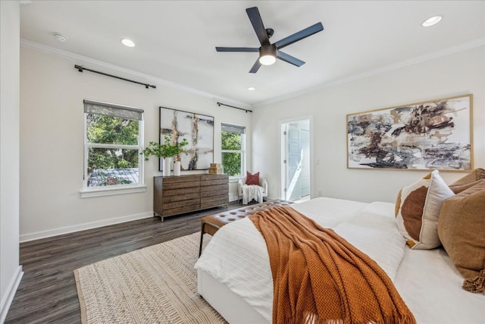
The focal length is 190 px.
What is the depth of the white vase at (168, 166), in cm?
377.0
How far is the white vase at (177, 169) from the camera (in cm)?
391.3
